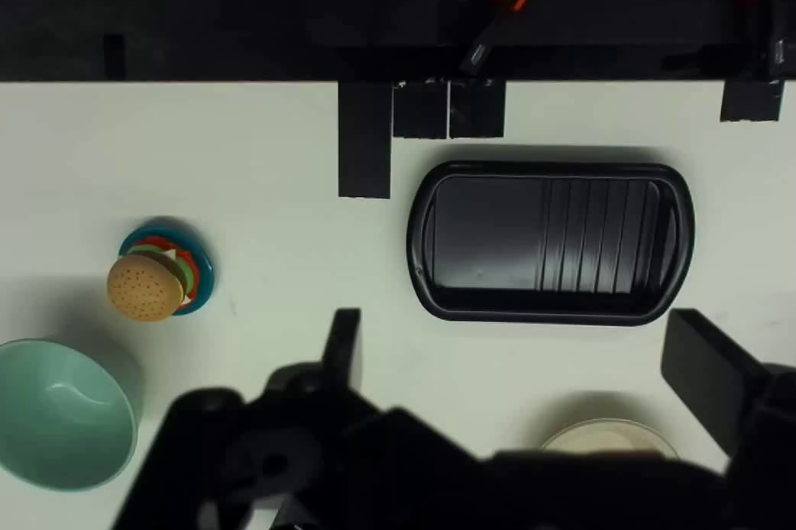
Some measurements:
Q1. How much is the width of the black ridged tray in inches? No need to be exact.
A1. around 6 in

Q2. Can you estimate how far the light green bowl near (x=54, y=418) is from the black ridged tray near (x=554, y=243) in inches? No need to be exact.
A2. around 22 in

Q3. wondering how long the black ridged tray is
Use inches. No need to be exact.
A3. around 10 in

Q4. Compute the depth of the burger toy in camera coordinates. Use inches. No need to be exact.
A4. around 20 in

